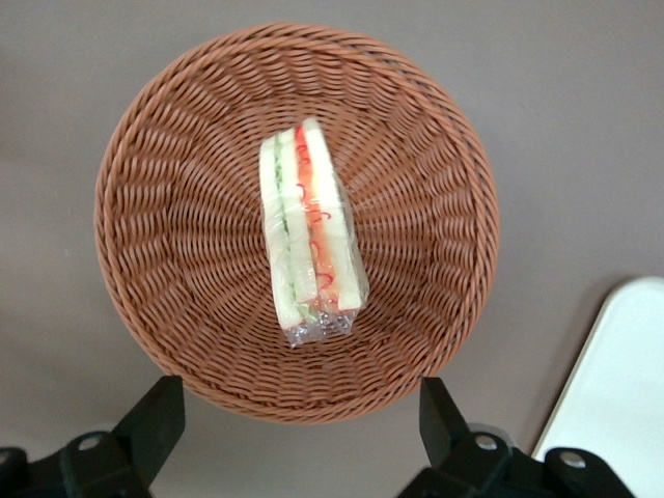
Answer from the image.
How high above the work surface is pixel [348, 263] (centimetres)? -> 11.5
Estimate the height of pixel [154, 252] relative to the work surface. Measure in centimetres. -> 2.3
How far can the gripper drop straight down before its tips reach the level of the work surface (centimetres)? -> 19.0
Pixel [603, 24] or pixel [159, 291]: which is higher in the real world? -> pixel [159, 291]
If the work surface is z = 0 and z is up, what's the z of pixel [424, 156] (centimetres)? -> 2.4
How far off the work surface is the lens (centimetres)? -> 33.7
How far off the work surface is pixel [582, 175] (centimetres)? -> 0.0
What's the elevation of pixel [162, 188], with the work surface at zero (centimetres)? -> 2.0
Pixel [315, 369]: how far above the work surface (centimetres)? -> 2.2
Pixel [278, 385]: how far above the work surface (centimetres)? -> 3.5
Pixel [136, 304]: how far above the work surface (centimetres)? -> 4.7
